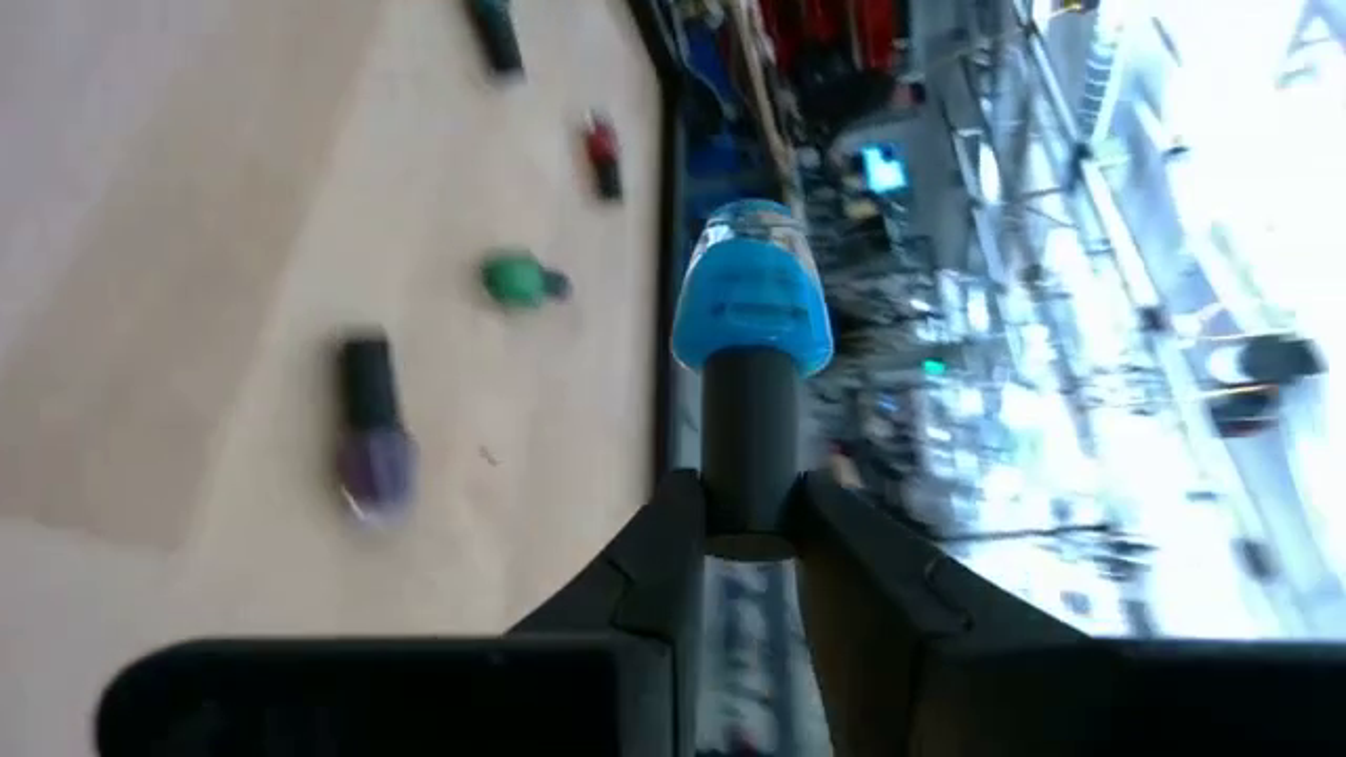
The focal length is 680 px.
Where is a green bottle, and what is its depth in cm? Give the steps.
Pixel: (520, 282)
Edge pixels: (525, 251), (525, 308)
Size in pixels = 308 − 251 = 57 px
Actual size ≈ 2.7 cm
Distance from the camera = focal length × actual size / size in pixels = 680 × 2.7 / 57 = 32.2 cm
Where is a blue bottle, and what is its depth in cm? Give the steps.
Pixel: (749, 301)
Edge pixels: (685, 282), (822, 290)
Size in pixels = √((822 − 685)² + (290 − 282)²) = 137 px
Actual size ≈ 2.3 cm
Distance from the camera = focal length × actual size / size in pixels = 680 × 2.3 / 137 = 11.4 cm
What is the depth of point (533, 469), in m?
0.326
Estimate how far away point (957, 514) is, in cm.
421.4
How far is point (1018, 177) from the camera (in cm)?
443.4
